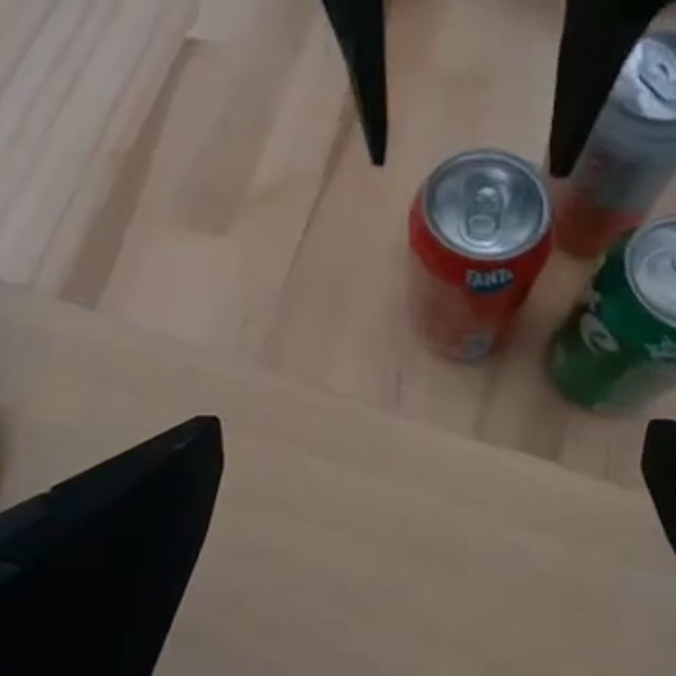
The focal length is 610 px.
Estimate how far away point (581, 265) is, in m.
0.373
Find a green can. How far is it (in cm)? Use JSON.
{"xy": [661, 318], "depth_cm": 23.5}
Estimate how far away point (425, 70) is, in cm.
42.6
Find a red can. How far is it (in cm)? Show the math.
Pixel: (481, 205)
Endpoints: (412, 255), (547, 255)
Apparent size = 547 − 412 = 135 px
Actual size ≈ 5.7 cm
Depth = focal length × actual size / apparent size = 610 × 5.7 / 135 = 25.8 cm
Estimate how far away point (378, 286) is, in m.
0.373
